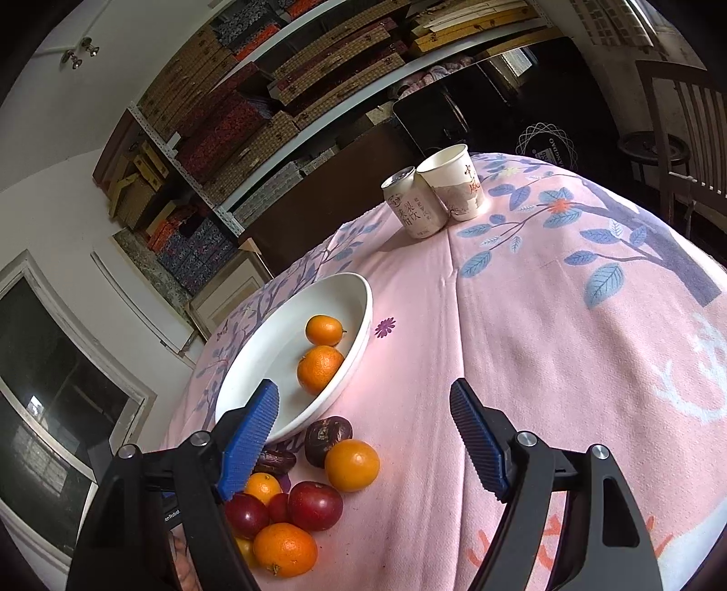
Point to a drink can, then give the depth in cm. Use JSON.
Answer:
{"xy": [413, 207], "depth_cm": 33.9}

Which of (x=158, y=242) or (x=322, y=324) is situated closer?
(x=322, y=324)

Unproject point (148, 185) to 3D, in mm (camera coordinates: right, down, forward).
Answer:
(-1208, -692, 1089)

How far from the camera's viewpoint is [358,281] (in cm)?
32.4

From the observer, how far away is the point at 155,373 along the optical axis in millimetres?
1151

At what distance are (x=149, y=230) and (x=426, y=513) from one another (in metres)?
1.881

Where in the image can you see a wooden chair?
(682,136)

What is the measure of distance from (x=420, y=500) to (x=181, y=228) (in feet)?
5.689

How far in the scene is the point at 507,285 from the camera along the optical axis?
21.3 cm

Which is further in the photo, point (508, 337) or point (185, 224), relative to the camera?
point (185, 224)

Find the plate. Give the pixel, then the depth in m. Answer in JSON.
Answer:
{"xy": [255, 372], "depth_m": 0.383}

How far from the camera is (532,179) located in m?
0.282

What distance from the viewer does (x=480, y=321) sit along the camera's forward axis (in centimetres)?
21.0

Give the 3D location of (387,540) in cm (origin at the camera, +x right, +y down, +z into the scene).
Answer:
(1.4, 14.1, 12.8)

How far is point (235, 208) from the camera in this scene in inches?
47.70

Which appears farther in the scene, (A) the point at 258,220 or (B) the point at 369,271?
(A) the point at 258,220

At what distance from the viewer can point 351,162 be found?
40.59 inches

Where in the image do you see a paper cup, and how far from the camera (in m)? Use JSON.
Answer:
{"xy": [456, 181], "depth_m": 0.291}

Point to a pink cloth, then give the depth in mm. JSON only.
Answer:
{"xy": [545, 341], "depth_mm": 157}

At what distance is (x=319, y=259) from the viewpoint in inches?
21.85

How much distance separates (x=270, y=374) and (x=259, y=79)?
1.306m

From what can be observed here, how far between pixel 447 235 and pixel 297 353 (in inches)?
9.56
